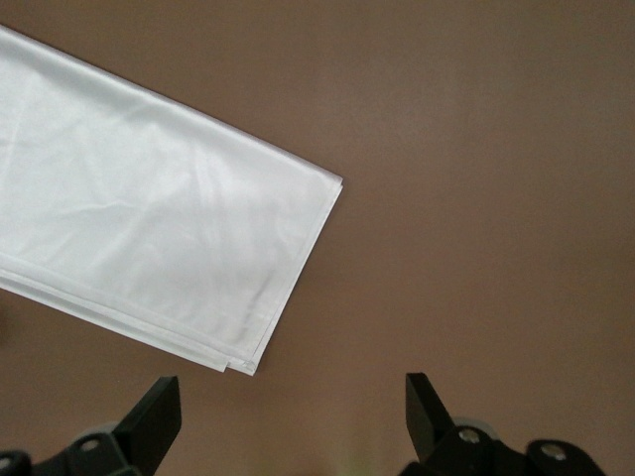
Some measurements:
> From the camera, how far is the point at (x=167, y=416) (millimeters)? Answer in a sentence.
From the lens, the point at (x=167, y=416) is about 136 mm away.
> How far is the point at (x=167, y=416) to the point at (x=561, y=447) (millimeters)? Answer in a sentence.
The Euclidean distance from the point at (x=167, y=416) to the point at (x=561, y=447) measures 123 mm.
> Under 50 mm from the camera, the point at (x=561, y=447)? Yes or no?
no
